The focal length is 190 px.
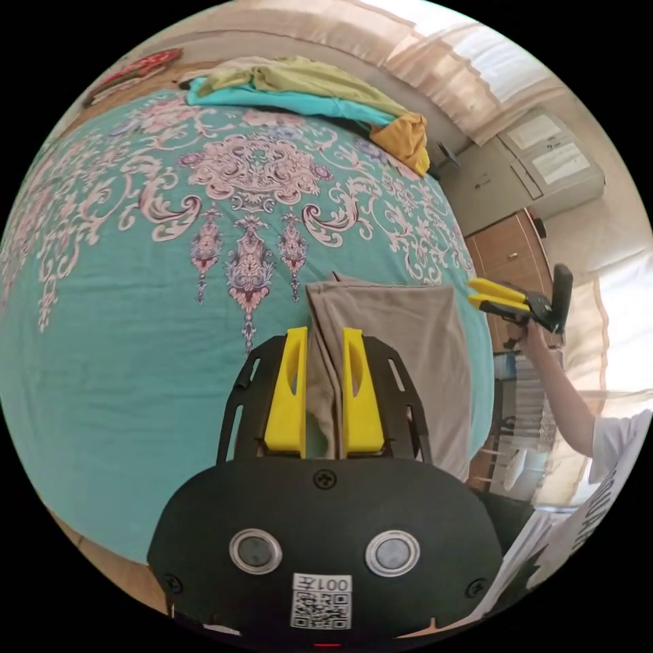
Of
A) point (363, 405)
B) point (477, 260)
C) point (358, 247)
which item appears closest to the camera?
point (363, 405)

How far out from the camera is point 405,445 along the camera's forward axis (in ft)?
0.197

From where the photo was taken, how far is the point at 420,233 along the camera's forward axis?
37.8 centimetres

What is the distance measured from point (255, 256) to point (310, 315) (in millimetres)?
101

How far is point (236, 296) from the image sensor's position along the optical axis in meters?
0.198

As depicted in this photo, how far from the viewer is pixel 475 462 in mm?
1500

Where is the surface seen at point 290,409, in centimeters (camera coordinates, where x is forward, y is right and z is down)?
(7.3, -1.6, 3.2)

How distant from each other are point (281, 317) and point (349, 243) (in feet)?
0.527

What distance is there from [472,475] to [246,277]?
2811mm

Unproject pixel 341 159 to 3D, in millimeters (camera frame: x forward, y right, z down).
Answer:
(315, 25, -371)

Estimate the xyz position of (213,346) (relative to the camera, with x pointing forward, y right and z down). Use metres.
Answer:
(0.181, -0.122, 0.016)

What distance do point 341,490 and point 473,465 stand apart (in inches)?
105.03

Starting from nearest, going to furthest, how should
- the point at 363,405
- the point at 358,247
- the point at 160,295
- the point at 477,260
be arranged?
the point at 363,405 → the point at 160,295 → the point at 358,247 → the point at 477,260

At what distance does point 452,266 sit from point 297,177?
0.410 metres

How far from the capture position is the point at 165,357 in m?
0.156

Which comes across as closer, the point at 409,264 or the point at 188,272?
the point at 188,272

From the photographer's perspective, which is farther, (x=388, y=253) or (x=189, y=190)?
(x=388, y=253)

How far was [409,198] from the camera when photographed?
397mm

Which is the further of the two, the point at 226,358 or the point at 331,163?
the point at 331,163

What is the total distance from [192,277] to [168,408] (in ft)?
0.477

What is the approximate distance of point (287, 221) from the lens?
23.9cm

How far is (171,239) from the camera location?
169 mm

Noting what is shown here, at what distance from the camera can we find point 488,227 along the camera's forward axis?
52.61 inches
